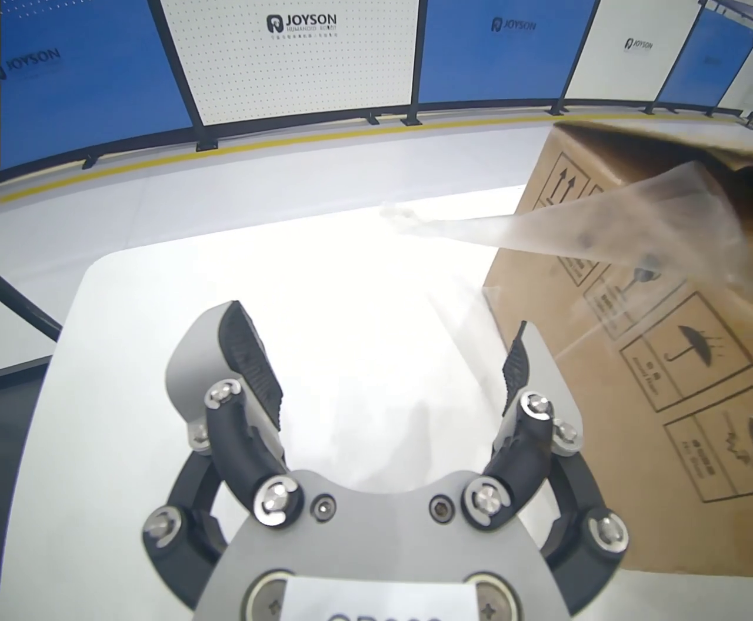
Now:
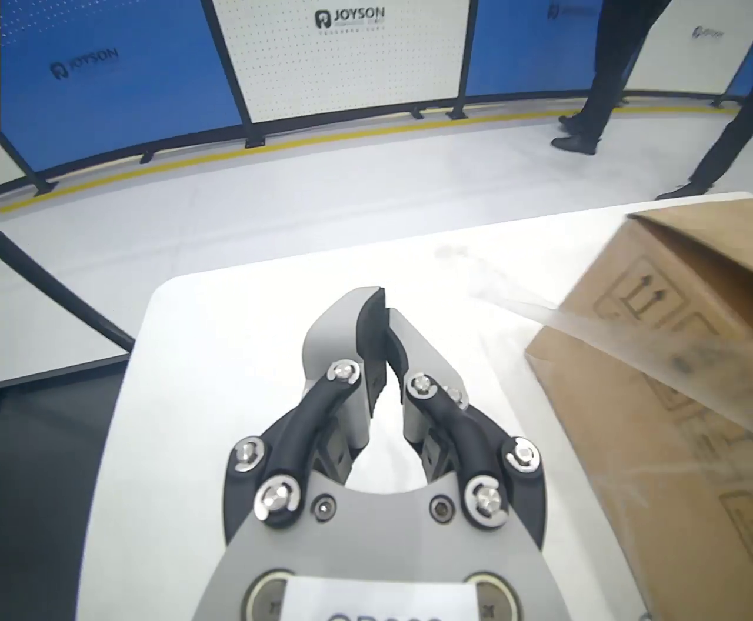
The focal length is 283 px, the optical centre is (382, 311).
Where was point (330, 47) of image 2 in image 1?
[283, 52]
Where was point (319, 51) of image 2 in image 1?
[272, 55]
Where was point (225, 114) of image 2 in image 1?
[174, 117]
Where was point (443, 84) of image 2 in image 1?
[396, 91]
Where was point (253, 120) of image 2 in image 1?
[204, 122]
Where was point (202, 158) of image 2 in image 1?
[150, 161]
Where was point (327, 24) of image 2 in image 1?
[279, 29]
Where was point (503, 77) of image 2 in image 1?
[452, 85]
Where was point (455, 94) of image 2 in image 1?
[408, 101]
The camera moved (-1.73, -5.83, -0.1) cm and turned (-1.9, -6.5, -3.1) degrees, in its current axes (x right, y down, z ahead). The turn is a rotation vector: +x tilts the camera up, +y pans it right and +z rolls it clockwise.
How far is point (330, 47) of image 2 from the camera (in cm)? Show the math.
Match in image 1: (283, 52)
Lens distortion: too large to triangulate
Estimated depth ≈ 162.3 cm
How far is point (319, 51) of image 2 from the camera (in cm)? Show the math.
Match in image 1: (272, 55)
Lens distortion: too large to triangulate
Estimated depth ≈ 162.2 cm
